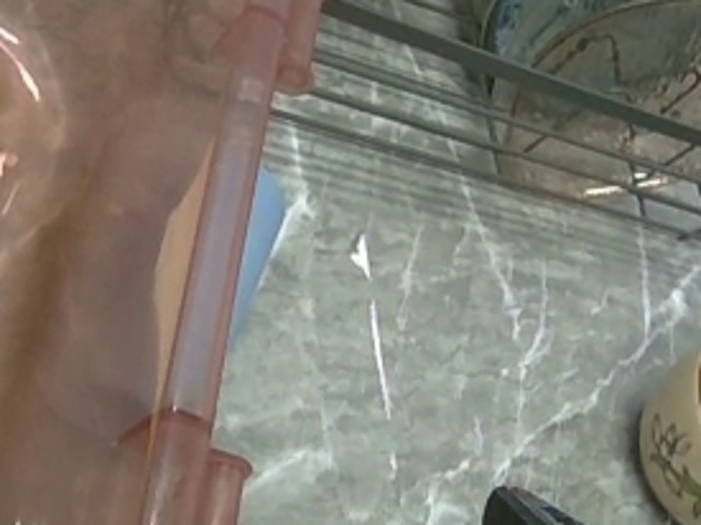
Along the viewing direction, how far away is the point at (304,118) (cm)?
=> 52.3 cm
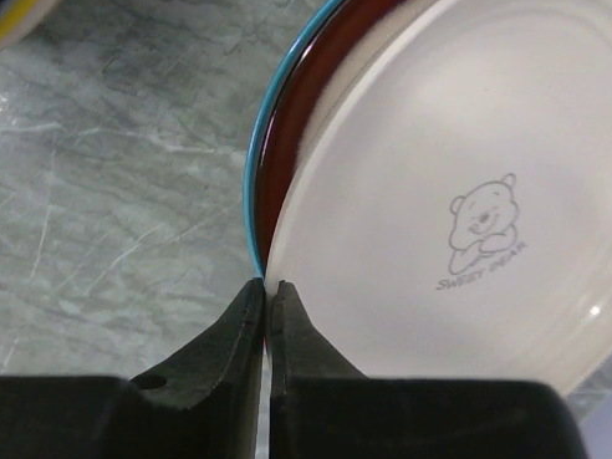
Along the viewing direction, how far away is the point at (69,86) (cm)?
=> 18.1 cm
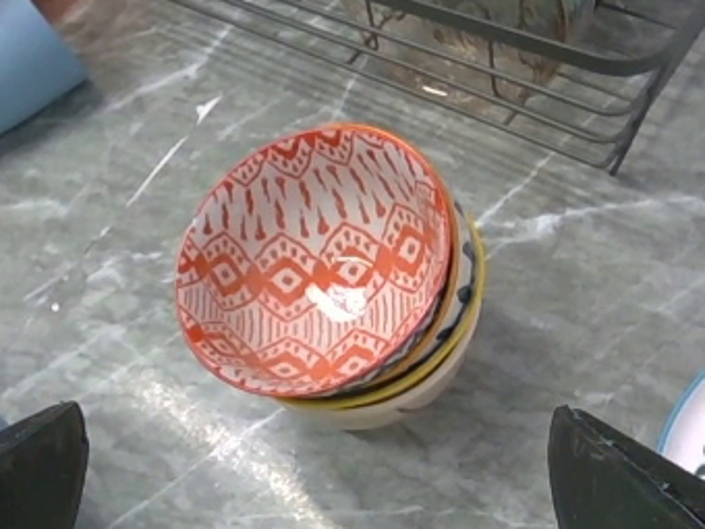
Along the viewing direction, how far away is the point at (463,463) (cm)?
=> 38.4 cm
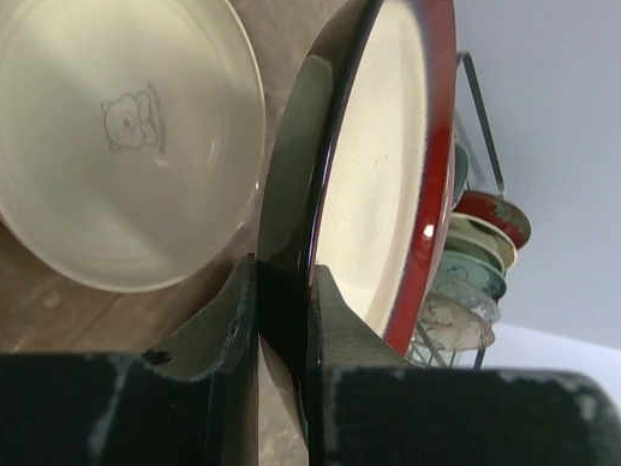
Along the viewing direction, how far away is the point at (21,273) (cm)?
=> 25.7 cm
